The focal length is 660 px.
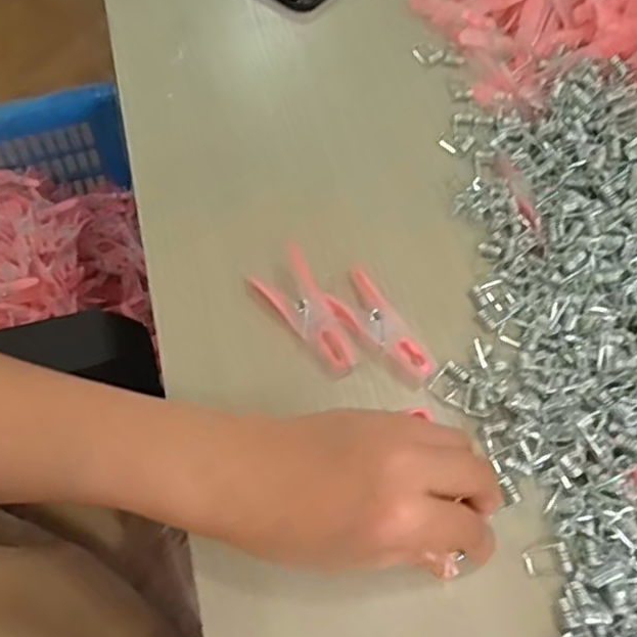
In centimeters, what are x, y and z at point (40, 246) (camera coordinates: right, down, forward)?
(-33.1, -8.5, 77.9)

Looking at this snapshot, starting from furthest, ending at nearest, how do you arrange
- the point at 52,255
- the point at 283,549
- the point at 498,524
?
the point at 52,255
the point at 498,524
the point at 283,549

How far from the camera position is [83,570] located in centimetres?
38.5

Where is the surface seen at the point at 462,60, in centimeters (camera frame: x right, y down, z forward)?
(10.6, -18.9, 48.7)

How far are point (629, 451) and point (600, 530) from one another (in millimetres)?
42

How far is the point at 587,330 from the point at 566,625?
0.15 meters

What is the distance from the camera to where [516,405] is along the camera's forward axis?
0.36 metres

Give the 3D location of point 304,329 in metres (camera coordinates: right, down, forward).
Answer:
(-0.008, 0.006, 0.365)

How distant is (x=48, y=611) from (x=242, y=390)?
0.480ft

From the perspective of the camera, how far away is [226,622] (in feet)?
1.00

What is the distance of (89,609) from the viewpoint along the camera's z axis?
1.206ft

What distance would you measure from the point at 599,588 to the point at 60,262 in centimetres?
67.2

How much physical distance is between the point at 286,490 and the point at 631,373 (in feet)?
0.69

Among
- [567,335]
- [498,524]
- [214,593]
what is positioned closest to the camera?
[214,593]

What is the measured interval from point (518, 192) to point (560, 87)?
3.38 inches

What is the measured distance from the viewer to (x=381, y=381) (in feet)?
1.19

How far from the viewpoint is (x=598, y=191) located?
412mm

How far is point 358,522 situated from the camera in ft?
0.87

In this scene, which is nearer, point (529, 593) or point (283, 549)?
point (283, 549)

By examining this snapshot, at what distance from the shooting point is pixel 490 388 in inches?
14.39

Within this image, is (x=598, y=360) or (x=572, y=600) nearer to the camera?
(x=572, y=600)

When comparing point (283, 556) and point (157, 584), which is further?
point (157, 584)

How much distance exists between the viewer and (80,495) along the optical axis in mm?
282
